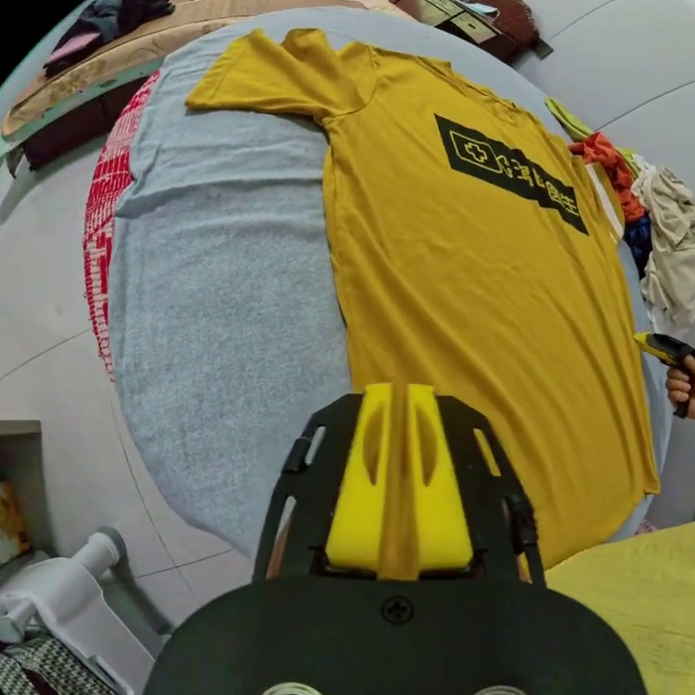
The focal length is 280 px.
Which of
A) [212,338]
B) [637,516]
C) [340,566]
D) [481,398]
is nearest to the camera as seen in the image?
[340,566]

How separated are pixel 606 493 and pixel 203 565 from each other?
1148 millimetres

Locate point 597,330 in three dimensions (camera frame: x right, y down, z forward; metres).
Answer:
(0.342, -0.039, 0.289)

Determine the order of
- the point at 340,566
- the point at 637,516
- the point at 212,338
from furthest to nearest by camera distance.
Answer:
the point at 637,516
the point at 212,338
the point at 340,566

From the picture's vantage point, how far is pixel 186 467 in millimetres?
139

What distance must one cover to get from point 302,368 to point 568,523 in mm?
328

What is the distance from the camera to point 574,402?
243mm

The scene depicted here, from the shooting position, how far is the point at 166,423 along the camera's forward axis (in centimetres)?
14.2

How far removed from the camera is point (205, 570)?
0.719 meters

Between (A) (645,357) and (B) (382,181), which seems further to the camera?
(A) (645,357)

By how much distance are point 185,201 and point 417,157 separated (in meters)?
0.213

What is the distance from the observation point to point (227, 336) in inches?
6.47

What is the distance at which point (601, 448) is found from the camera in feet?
0.808

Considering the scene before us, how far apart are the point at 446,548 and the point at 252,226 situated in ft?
0.678

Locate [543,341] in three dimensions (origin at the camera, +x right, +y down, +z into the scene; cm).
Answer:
(19.9, -1.3, 24.3)

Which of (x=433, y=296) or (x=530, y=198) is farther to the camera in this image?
(x=530, y=198)

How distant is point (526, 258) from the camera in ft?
0.865

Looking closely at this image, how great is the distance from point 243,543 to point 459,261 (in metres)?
0.267

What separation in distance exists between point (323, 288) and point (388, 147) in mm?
171

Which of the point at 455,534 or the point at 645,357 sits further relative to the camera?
the point at 645,357

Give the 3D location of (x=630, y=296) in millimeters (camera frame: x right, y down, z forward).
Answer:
(529, -127, 357)

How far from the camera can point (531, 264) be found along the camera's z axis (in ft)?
0.869

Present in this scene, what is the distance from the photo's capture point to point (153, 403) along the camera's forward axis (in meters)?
0.142
